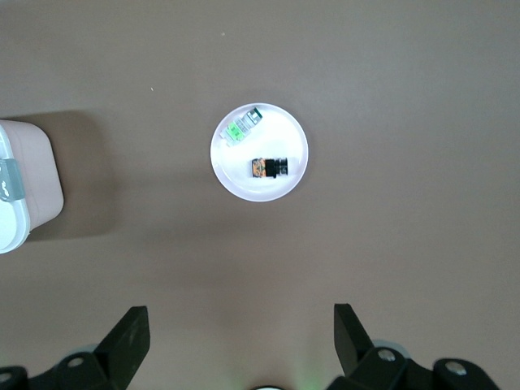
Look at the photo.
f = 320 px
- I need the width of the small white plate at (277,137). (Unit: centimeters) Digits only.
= 18.4
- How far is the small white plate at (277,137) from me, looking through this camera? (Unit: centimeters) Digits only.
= 59.9
